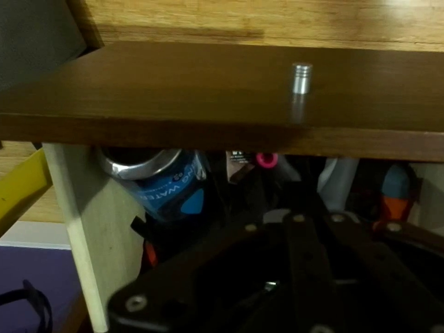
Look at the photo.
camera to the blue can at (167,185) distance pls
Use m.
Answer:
approx. 0.257 metres
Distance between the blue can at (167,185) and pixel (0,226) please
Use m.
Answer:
approx. 0.370 metres
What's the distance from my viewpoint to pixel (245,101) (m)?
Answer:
approx. 0.191 metres
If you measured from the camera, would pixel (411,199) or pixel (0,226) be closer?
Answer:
pixel (411,199)
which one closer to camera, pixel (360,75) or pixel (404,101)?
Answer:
pixel (404,101)
